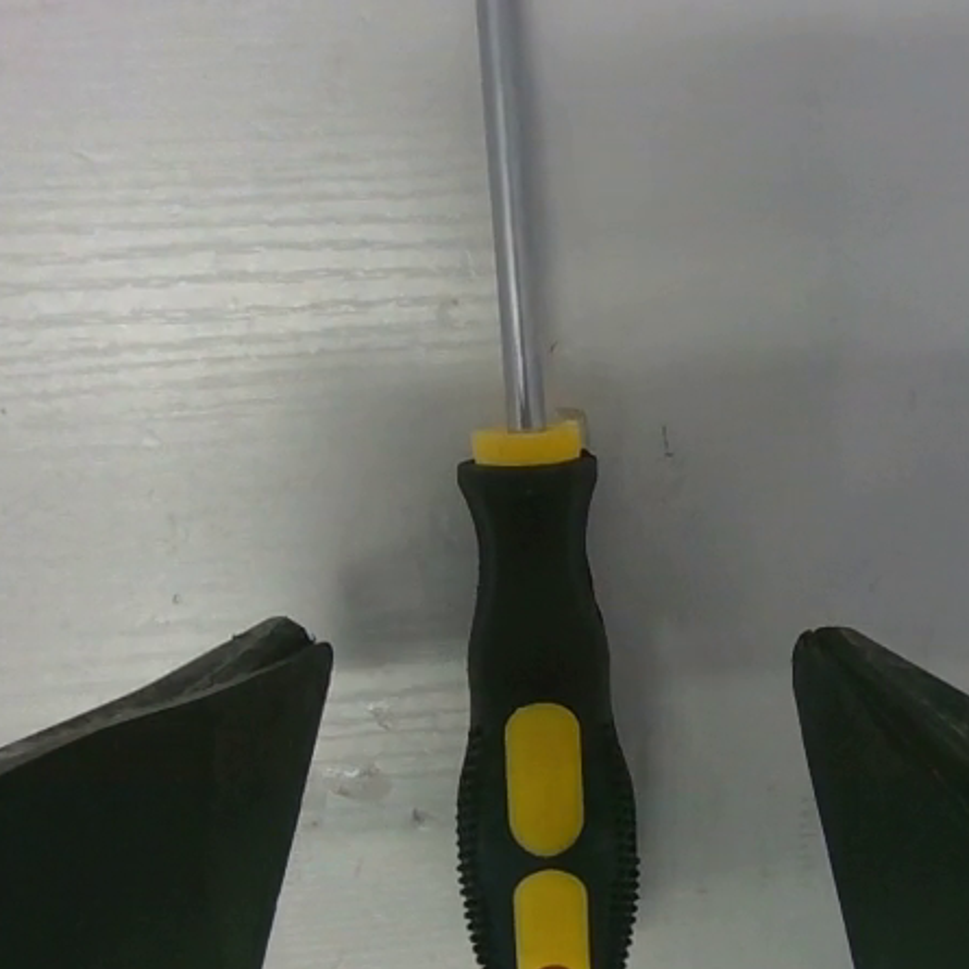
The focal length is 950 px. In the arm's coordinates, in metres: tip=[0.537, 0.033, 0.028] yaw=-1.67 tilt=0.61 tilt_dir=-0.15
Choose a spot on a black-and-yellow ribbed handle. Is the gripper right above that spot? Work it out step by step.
Black-and-yellow ribbed handle: at (543, 741)
Where the gripper would land: (555, 637)
Gap right in the picture ≈ -0.002 m
Gap up in the picture ≈ -0.012 m
Picture right, in the arm's axes = (cos(yaw), sin(yaw)) = (cos(-1.67), sin(-1.67)) = (-0.099, -0.995)
Picture up, in the arm's axes = (-sin(yaw), cos(yaw)) = (0.995, -0.099)
Move = gap right × picture right + gap up × picture up = -0.002 × (-0.099, -0.995) + (-0.012) × (0.995, -0.099) = (-0.012, 0.003) m
Target = tip + move = (0.537, 0.033) + (-0.012, 0.003) = (0.525, 0.036) m
Length of the move = √((-0.012)² + 0.003²) = 0.012 m
Lined up (within 0.02 m)? 0.012 < 0.02, so yes
